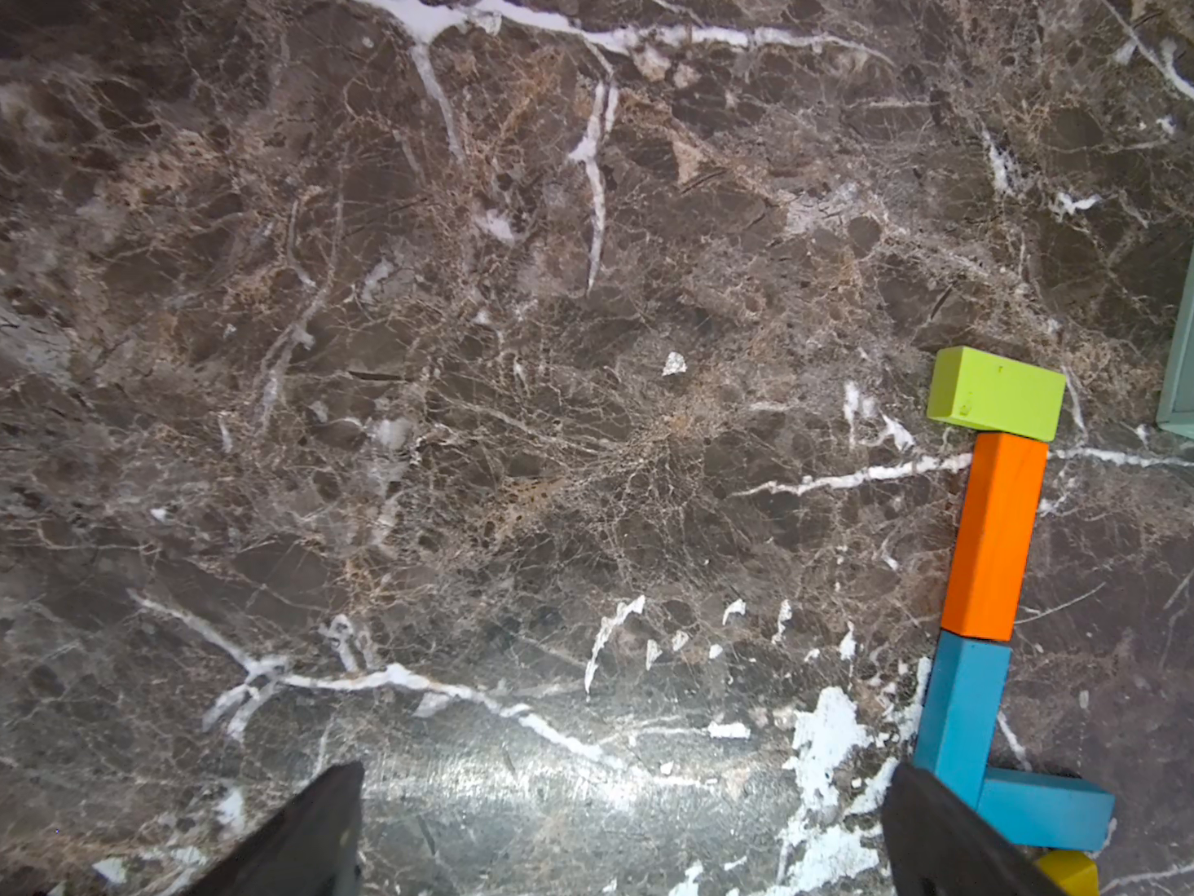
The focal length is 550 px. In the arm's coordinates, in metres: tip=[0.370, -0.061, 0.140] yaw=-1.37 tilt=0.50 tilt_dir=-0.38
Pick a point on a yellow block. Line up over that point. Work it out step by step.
Yellow block: at (1079, 871)
Spot straight below the gripper: (532, 608)
Offset right in the picture ≈ 0.279 m
Offset up in the picture ≈ -0.147 m
Picture right, in the arm's axes = (cos(yaw), sin(yaw)) = (cos(-1.37), sin(-1.37)) = (0.199, -0.980)
Picture up, in the arm's axes = (-sin(yaw), cos(yaw)) = (0.980, 0.199)
Move = offset right * picture right + offset up * picture up = 0.279 * (0.199, -0.980) + (-0.147) * (0.980, 0.199) = (-0.089, -0.303) m
Target = tip + move = (0.370, -0.061) + (-0.089, -0.303) = (0.281, -0.364) m
Distance to move = sqrt((-0.089)^2 + (-0.303)^2) = 0.316 m
Lined up to begin with (within 0.02 m)? 0.316 >= 0.02, so no
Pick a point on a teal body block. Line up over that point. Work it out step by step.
Teal body block: at (965, 687)
Spot straight below the gripper: (532, 608)
Offset right in the picture ≈ 0.199 m
Offset up in the picture ≈ -0.046 m
Picture right, in the arm's axes = (cos(yaw), sin(yaw)) = (cos(-1.37), sin(-1.37)) = (0.199, -0.980)
Picture up, in the arm's axes = (-sin(yaw), cos(yaw)) = (0.980, 0.199)
Move = offset right * picture right + offset up * picture up = 0.199 * (0.199, -0.980) + (-0.046) * (0.980, 0.199) = (-0.005, -0.204) m
Target = tip + move = (0.370, -0.061) + (-0.005, -0.204) = (0.365, -0.265) m
Distance to move = sqrt((-0.005)^2 + (-0.204)^2) = 0.204 m
Lined up to begin with (within 0.02 m)? 0.204 >= 0.02, so no
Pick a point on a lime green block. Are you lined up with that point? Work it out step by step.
Lime green block: at (993, 392)
Spot straight below the gripper: (532, 608)
Offset right in the picture ≈ 0.204 m
Offset up in the picture ≈ 0.083 m
Picture right, in the arm's axes = (cos(yaw), sin(yaw)) = (cos(-1.37), sin(-1.37)) = (0.199, -0.980)
Picture up, in the arm's axes = (-sin(yaw), cos(yaw)) = (0.980, 0.199)
Move = offset right * picture right + offset up * picture up = 0.204 * (0.199, -0.980) + 0.083 * (0.980, 0.199) = (0.122, -0.183) m
Target = tip + move = (0.370, -0.061) + (0.122, -0.183) = (0.492, -0.244) m
Distance to move = sqrt(0.122^2 + (-0.183)^2) = 0.220 m
Lined up (within 0.02 m)? 0.220 >= 0.02, so no
